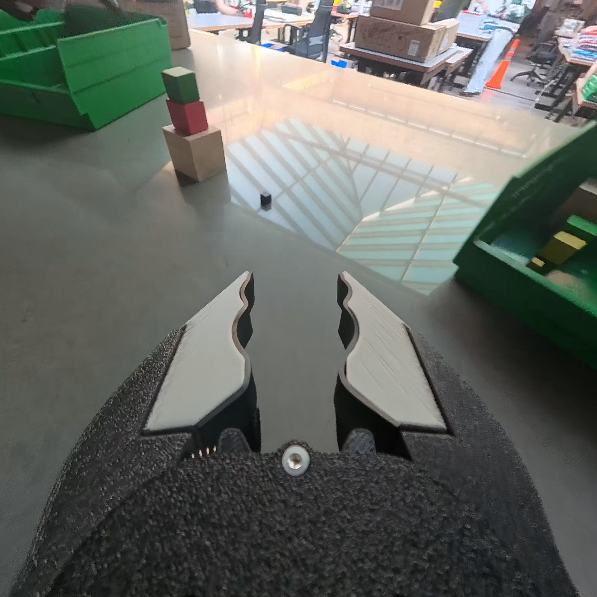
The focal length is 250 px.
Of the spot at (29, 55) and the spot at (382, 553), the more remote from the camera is the spot at (29, 55).
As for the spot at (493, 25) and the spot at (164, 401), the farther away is the spot at (493, 25).
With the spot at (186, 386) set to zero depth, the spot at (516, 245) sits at 22.8 cm.
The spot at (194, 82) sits 27.7 cm from the camera.
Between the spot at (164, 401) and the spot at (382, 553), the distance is 5.8 cm.
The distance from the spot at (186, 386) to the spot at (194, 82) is 34.5 cm.
